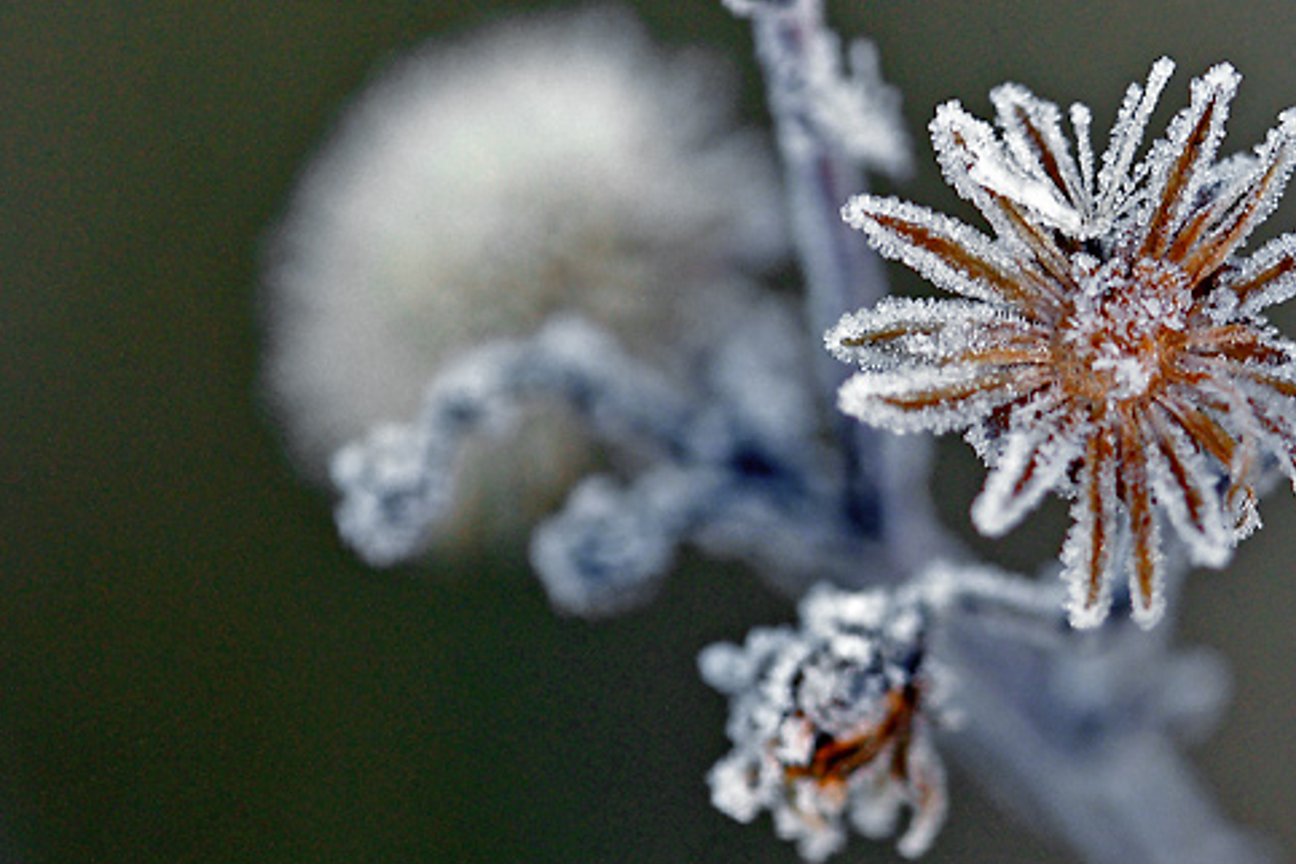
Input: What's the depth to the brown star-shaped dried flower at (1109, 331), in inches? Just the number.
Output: 3.3
